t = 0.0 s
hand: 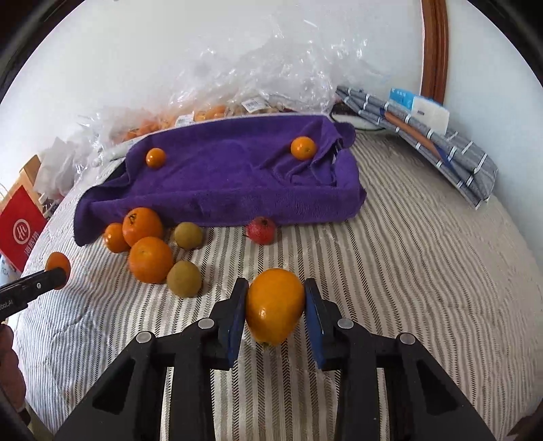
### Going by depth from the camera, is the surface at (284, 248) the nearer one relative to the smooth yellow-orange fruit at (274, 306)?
No.

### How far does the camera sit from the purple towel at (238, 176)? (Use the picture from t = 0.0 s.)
Roughly 239 mm.

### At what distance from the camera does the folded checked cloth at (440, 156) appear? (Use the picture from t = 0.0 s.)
Roughly 212 mm.

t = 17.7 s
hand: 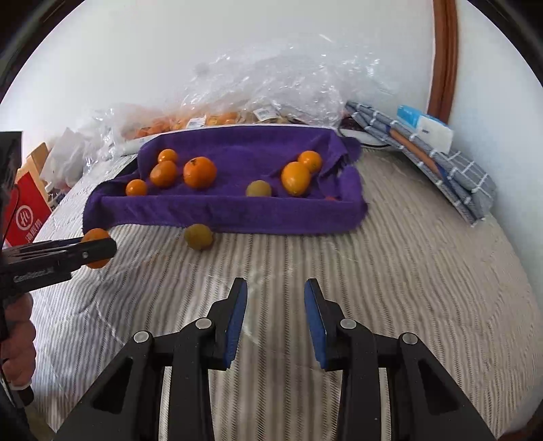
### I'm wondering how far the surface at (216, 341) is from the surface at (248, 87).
Roughly 491 mm.

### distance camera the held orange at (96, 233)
Roughly 142 mm.

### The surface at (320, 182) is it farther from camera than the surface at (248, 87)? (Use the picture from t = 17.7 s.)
No.

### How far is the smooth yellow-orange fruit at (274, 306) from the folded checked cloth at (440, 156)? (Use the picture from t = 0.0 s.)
Roughly 296 mm.

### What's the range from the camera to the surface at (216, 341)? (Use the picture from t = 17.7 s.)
Roughly 69 mm.

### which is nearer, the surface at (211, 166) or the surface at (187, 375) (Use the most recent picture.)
The surface at (187, 375).

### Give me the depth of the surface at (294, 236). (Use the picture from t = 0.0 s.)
Roughly 179 mm.

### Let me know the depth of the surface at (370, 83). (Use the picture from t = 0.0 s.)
Roughly 263 mm.

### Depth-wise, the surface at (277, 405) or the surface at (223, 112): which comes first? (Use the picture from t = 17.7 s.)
The surface at (277, 405).

